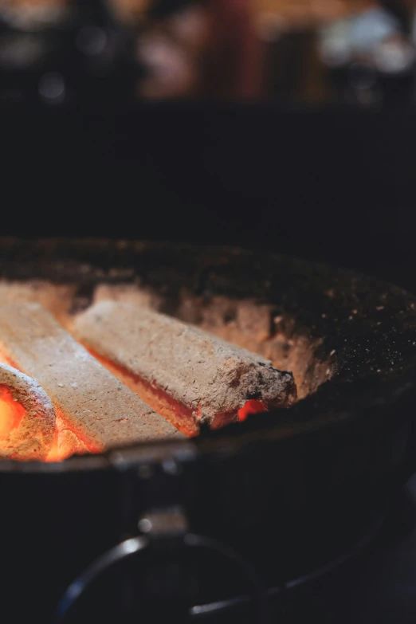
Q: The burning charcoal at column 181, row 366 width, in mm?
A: Maybe 45 mm.
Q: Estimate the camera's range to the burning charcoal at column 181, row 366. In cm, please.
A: Maybe 46.2 cm.
